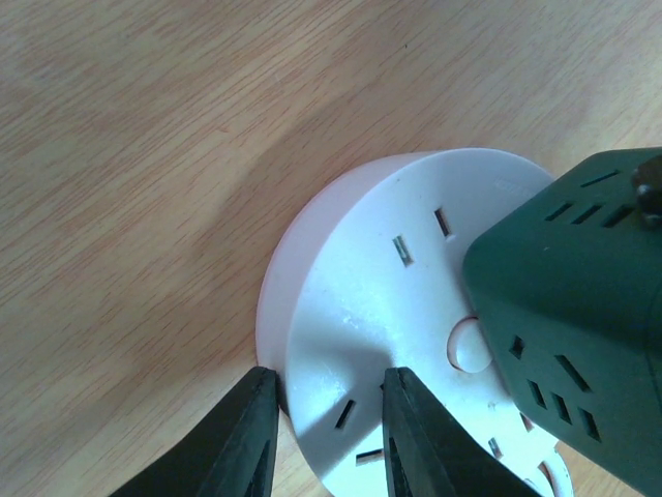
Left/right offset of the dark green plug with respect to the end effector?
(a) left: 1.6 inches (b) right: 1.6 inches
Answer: (b)
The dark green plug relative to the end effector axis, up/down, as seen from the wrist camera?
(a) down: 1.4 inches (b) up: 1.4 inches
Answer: (b)
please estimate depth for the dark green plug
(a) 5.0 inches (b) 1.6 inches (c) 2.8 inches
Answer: (c)
